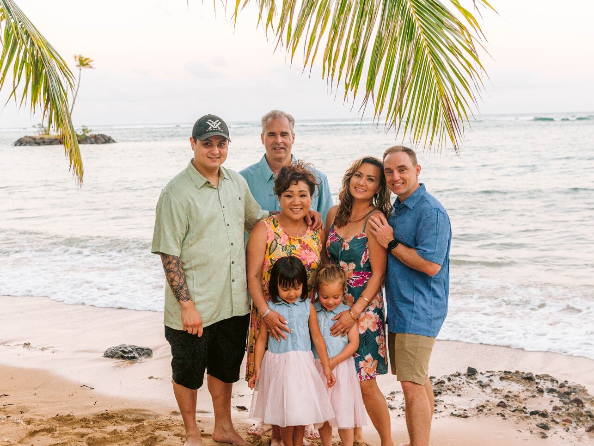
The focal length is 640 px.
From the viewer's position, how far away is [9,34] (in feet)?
13.1

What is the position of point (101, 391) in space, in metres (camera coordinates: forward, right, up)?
(5.49, -1.71, -1.47)

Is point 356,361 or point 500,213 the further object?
point 500,213

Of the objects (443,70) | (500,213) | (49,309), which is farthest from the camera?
(500,213)

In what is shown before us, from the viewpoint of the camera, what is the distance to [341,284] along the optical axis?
152 inches

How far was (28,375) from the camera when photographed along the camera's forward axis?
5809 millimetres

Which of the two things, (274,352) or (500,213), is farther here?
(500,213)

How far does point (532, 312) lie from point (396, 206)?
4.91 m

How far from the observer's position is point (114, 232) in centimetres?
1464

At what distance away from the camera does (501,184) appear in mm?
21882

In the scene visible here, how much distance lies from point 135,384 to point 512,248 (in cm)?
854

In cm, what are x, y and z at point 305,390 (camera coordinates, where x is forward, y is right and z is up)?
(377, 5, -99)

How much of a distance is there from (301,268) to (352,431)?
1.12 metres

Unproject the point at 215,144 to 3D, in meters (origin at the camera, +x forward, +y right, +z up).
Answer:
(3.85, -0.49, 0.48)

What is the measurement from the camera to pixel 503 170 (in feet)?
86.3

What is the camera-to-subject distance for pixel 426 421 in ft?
13.0

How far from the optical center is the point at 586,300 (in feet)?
28.2

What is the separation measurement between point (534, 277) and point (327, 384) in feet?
22.9

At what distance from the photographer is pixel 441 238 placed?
3774mm

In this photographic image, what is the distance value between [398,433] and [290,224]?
1923mm

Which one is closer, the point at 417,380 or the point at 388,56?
the point at 388,56

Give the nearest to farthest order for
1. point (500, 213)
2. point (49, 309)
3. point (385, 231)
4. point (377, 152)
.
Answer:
point (385, 231) → point (49, 309) → point (500, 213) → point (377, 152)

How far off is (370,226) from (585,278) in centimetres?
721
